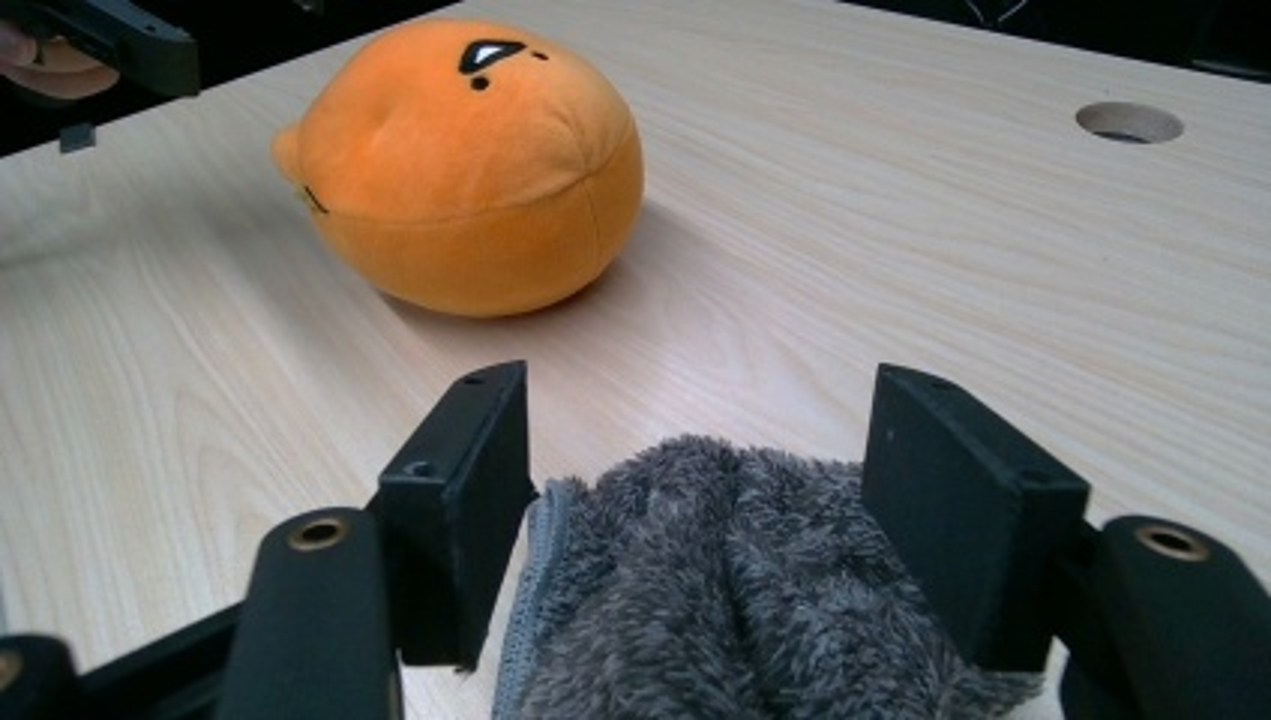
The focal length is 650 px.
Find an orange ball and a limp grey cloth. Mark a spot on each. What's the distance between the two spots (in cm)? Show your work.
Orange ball: at (460, 160), depth ≈ 21.4 cm
Limp grey cloth: at (720, 598), depth ≈ 12.9 cm
Gap in the image plane ≈ 13.5 cm
Depth gap = 21.4 - 12.9 = 8.5 cm
Total distance = √(gap in the image plane² + depth gap²) = √(13.5² + 8.5²) = 16.0 cm
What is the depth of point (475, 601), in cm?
7.6
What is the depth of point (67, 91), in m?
0.269
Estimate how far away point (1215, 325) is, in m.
0.239
